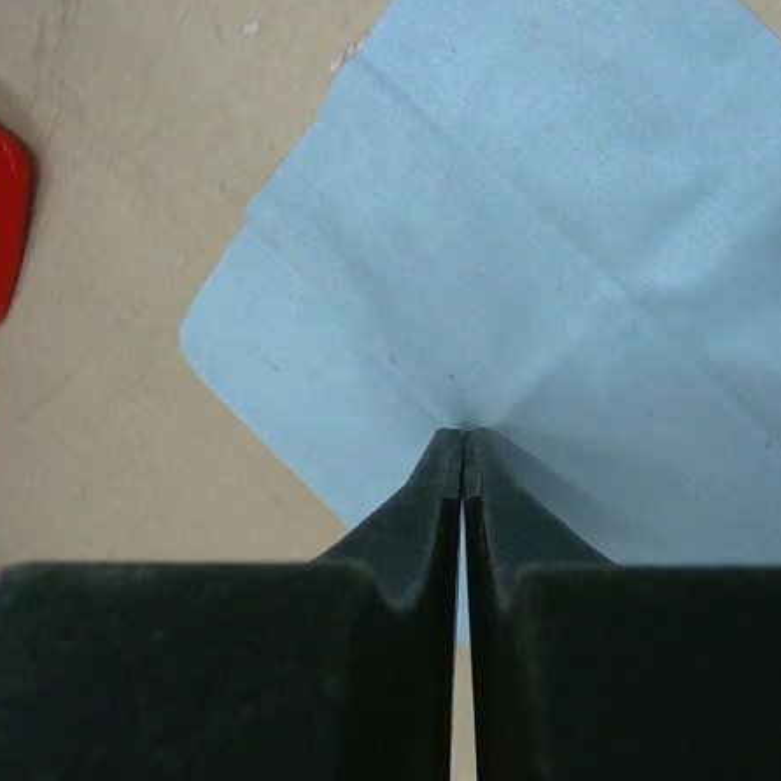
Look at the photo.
**In this image, is the light blue cloth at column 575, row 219 less than 0.04 meters from the tips of the fingers? Write 1 for yes and 0 for no.**
0

